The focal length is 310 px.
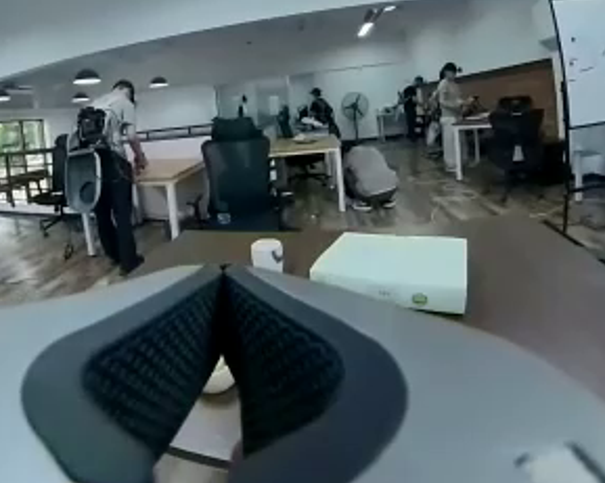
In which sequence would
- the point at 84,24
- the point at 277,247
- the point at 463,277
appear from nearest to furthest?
the point at 463,277
the point at 277,247
the point at 84,24

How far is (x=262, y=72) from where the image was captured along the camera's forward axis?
482.1 cm

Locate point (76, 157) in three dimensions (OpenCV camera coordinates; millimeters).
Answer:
(-1625, -496, 1878)

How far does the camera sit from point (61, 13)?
248.5cm

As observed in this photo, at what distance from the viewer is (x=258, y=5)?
8.438 ft

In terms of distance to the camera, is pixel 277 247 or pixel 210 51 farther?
pixel 210 51

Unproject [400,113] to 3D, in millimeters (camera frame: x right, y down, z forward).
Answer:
(1762, -2053, 5152)

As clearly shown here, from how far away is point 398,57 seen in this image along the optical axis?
15.669 feet

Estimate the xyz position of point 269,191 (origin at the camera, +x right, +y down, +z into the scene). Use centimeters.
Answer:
(-24.1, -36.0, 234.1)

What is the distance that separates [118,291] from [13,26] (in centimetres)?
534.9

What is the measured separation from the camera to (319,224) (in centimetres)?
326.2

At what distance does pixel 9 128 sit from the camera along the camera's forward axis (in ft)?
11.951

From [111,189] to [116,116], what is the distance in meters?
0.565

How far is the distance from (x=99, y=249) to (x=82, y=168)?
112.2 centimetres

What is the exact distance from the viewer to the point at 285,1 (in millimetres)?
2557

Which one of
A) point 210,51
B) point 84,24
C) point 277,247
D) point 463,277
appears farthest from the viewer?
point 210,51

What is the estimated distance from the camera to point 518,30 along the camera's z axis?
3.179m

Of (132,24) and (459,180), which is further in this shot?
(459,180)

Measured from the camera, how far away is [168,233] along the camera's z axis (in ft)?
10.180

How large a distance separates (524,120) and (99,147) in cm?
369.3

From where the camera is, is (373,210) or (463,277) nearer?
(463,277)

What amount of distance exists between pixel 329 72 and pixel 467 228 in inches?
186.69

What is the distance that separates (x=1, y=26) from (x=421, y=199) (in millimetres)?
6222
